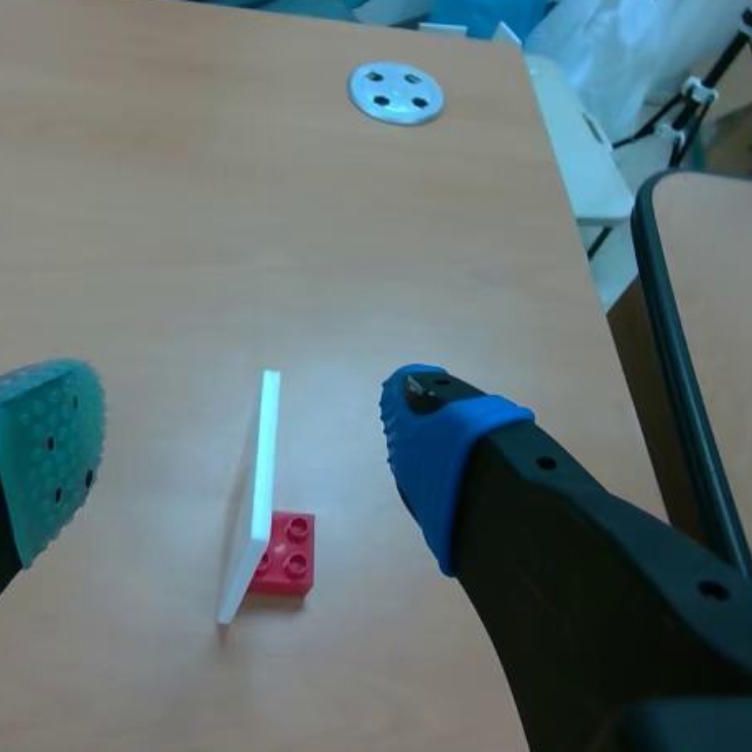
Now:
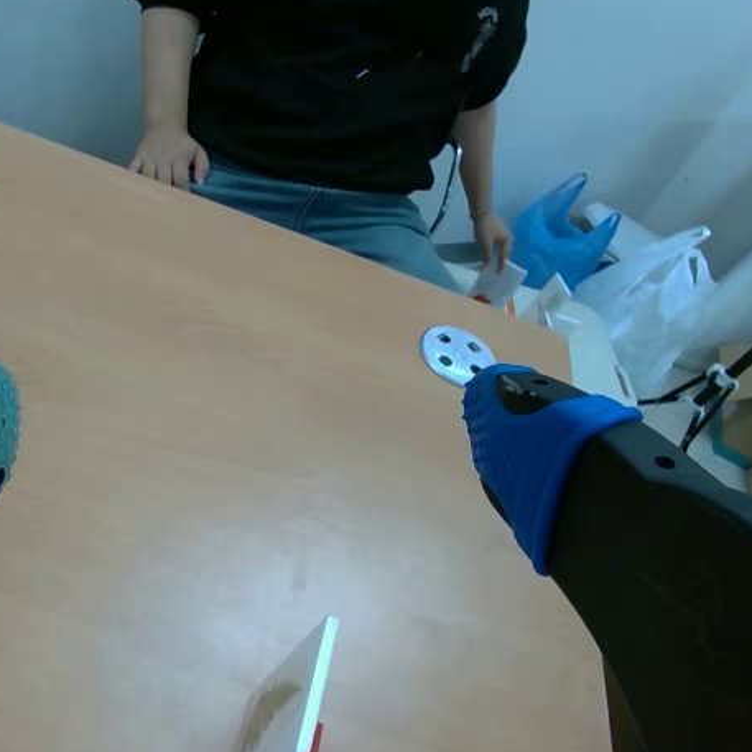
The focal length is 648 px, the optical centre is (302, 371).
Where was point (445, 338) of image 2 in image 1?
[375, 76]
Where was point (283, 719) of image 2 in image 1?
[244, 509]
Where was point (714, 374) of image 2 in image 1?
[690, 89]
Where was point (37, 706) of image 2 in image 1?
out of view
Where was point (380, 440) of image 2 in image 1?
[322, 202]
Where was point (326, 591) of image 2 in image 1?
[292, 377]
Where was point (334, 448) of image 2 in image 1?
[269, 223]
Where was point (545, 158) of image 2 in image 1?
out of view
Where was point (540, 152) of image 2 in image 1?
out of view
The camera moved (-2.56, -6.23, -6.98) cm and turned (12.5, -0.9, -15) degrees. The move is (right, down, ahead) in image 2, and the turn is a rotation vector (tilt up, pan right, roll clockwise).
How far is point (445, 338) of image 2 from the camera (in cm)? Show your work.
In image 1: (375, 76)
Lens distortion: small
Corrected for the turn = (375, 76) rotated by (-12.5, 0.9, 15) degrees = (432, 259)
Parallax in y = 259 - 338 = -79 px
Pixels from centre = 259 - 371 = -112 px
Depth = (focal length × move down - pixels from centre × move ahead) / parallax = (648 × (-6.23) - (-112) × (-6.98)) / (-79) = (-4037.04 - 781.76) / (-79) = -4818.8 / (-79) = 61.0 cm
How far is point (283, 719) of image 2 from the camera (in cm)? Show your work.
In image 1: (244, 509)
Lens distortion: small
Corrected for the turn = (244, 509) rotated by (-12.5, 0.9, 15) degrees = (195, 644)
Parallax in x = 195 - 283 = -88 px
Pixels from centre = 195 - 302 = -107 px
Depth = (focal length × move right - pixels from centre × move ahead) / parallax = (648 × (-2.56) - (-107) × (-6.98)) / (-88) = (-1658.88 - 746.86) / (-88) = -2405.74 / (-88) = 27.3 cm
